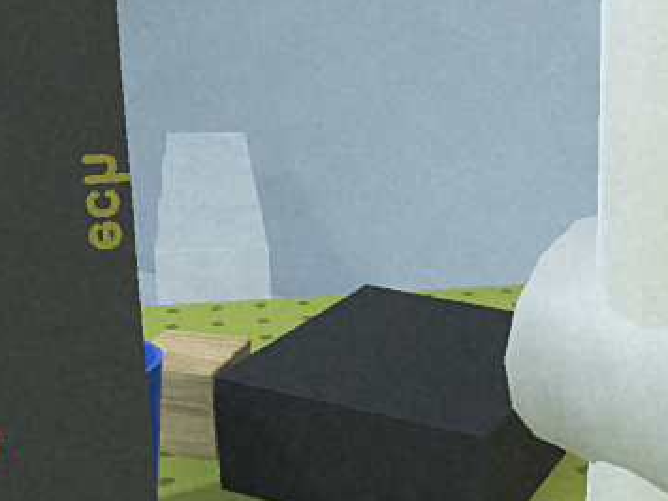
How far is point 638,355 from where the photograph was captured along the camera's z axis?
35.7cm

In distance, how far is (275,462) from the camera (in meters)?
0.659

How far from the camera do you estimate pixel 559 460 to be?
70.1 cm

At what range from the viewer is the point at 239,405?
661 millimetres

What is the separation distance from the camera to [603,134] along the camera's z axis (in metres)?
0.364

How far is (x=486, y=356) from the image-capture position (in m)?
0.679

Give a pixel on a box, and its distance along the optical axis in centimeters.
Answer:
(386, 420), 61.0 centimeters
